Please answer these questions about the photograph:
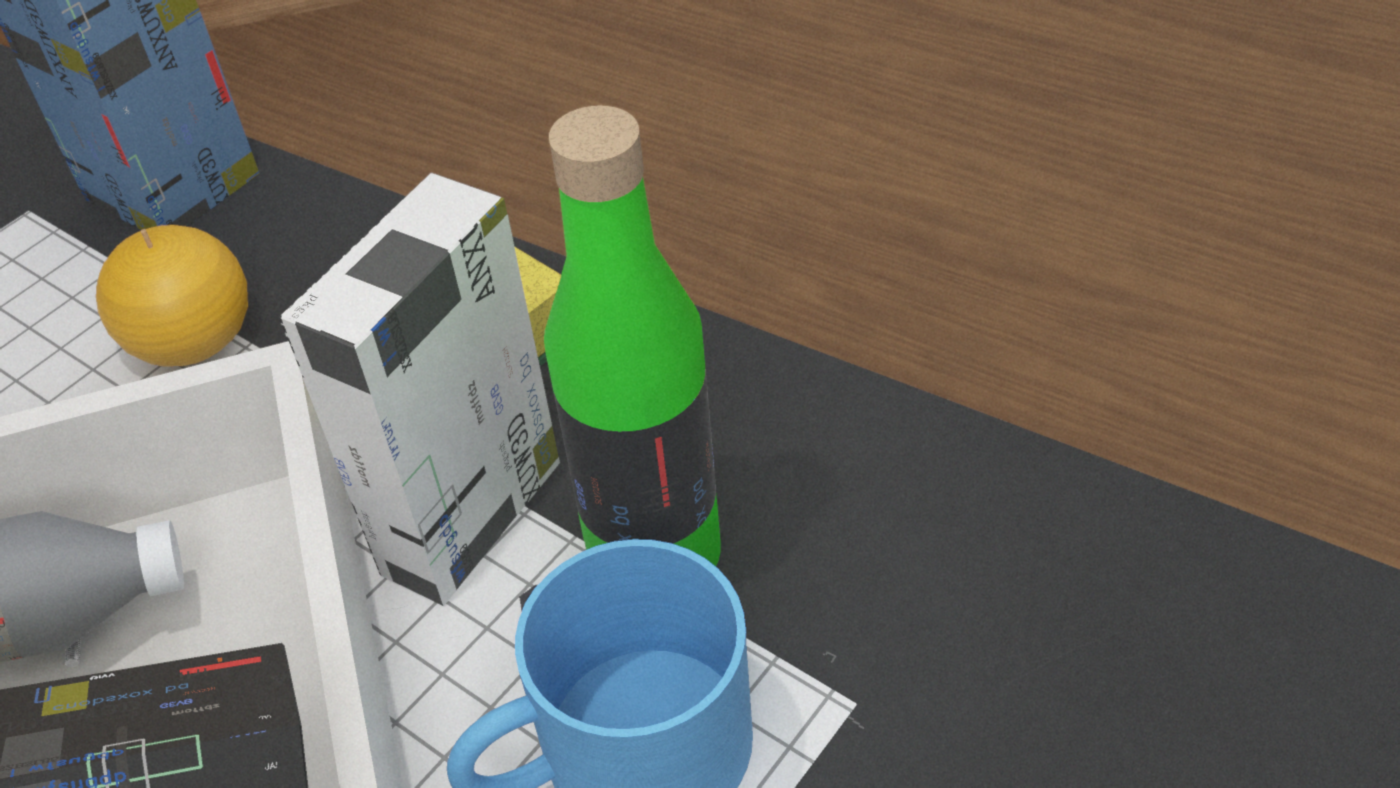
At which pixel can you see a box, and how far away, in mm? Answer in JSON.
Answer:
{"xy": [428, 383], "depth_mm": 559}

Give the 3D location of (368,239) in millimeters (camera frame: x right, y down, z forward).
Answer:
(-127, -59, 549)

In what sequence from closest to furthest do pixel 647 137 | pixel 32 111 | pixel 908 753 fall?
pixel 908 753 → pixel 32 111 → pixel 647 137

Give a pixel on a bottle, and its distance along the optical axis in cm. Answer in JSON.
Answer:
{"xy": [626, 351], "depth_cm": 51.6}

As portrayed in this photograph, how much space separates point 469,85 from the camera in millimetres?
2049

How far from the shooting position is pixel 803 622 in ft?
2.014

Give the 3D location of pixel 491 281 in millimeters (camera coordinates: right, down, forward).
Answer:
(-83, -45, 574)

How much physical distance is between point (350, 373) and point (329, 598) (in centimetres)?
8.9

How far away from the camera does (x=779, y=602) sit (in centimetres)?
62.2

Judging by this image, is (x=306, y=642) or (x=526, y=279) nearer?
(x=306, y=642)

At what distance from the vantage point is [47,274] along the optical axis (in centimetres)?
79.8

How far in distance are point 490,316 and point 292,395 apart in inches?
4.05

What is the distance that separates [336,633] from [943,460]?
289 millimetres

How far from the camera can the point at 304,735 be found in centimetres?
58.8

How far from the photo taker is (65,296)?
30.89 inches

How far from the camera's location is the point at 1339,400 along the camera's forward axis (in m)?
1.552

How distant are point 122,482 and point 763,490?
0.292m

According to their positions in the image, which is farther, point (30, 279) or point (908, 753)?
point (30, 279)

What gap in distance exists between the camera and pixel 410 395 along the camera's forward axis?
21.69 inches
